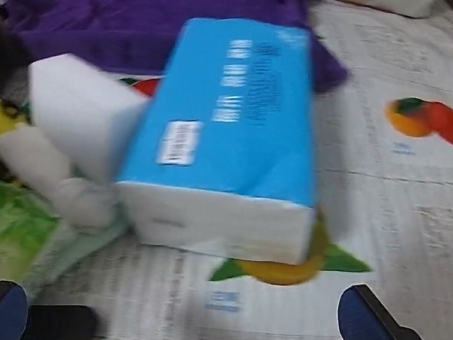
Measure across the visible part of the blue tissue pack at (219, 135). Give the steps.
True size ~ 8.4 cm
Endpoints: (141, 122), (313, 151)
Size in pixels = sqrt((313 - 141)**2 + (151 - 122)**2) = 174 px
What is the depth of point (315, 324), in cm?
16.3
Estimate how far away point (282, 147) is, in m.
0.16
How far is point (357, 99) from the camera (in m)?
0.27
